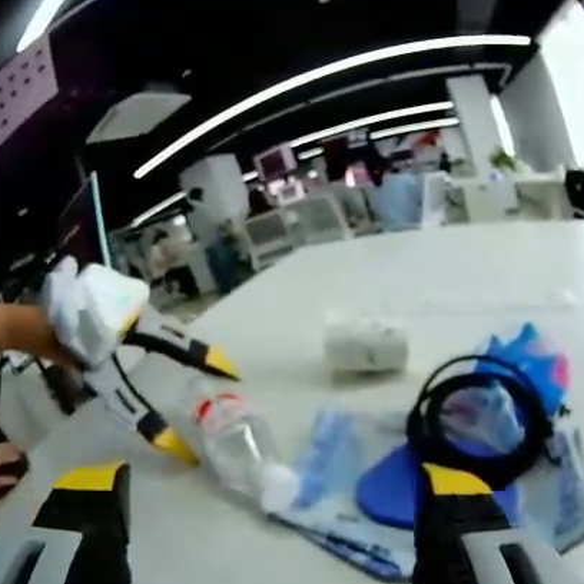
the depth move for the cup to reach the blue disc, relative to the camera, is closer
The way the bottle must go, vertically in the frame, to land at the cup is up.
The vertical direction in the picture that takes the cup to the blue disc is down.
